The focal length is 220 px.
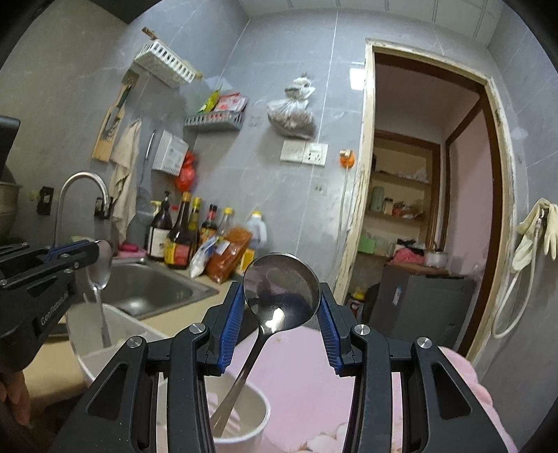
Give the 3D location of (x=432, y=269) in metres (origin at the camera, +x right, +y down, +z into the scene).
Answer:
(0.915, 0.249, 1.024)

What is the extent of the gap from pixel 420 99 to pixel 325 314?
6.935 ft

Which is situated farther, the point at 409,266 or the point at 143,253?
the point at 409,266

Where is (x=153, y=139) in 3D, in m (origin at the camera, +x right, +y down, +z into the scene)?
(-0.494, -0.350, 0.701)

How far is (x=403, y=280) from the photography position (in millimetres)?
998

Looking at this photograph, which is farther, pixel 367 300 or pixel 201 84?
pixel 367 300

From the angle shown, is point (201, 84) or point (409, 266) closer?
point (201, 84)

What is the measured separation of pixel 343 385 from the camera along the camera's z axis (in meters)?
0.251

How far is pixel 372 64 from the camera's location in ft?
2.338

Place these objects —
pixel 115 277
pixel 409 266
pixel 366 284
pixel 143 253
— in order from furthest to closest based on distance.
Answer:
pixel 366 284, pixel 409 266, pixel 143 253, pixel 115 277

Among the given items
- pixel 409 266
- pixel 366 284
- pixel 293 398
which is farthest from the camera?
pixel 366 284

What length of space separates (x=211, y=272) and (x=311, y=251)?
346 mm

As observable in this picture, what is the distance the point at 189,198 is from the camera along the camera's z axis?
69.6 centimetres

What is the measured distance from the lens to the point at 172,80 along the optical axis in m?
0.623

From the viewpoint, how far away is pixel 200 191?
90.1 centimetres

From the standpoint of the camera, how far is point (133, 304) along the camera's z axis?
1.844 feet

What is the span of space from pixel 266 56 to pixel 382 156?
5.024 ft

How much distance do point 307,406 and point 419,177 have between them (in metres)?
2.135

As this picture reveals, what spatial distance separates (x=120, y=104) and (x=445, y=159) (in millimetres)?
2345

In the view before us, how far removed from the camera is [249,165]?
0.833 m

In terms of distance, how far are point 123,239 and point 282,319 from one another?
0.741 metres

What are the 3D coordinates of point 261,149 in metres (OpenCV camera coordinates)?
(-0.068, -0.309, 0.821)

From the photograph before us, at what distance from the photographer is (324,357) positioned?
1.068ft
